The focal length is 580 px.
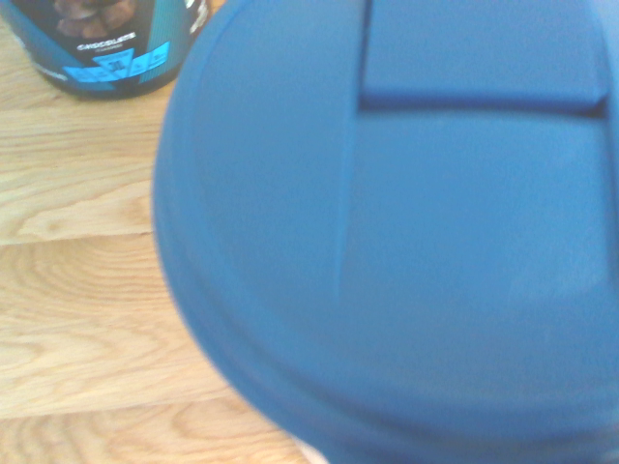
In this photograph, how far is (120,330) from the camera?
0.32 metres

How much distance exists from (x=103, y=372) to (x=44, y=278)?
70 mm

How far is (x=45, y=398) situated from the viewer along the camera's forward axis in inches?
12.02

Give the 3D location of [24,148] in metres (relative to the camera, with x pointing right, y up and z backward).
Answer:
(-0.185, 0.051, -0.382)

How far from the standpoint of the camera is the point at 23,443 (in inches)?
11.61

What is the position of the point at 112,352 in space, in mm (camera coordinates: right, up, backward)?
(-106, -67, -315)

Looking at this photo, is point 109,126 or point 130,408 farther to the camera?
point 109,126

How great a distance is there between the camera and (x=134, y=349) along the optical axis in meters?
0.32

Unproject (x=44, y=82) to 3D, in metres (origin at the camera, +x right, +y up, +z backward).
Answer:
(-0.183, 0.100, -0.409)

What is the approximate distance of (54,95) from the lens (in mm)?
403

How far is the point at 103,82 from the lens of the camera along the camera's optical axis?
379mm

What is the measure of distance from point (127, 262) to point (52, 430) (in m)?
0.10

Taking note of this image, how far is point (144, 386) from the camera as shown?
0.31 metres

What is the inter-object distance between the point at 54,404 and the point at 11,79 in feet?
0.77

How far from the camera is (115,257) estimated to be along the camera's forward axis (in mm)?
342

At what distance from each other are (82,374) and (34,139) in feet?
0.54

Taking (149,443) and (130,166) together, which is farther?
(130,166)

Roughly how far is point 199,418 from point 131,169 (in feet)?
0.53

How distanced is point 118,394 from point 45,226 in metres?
0.12

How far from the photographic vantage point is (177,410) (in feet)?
0.98

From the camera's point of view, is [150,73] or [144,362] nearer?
[144,362]
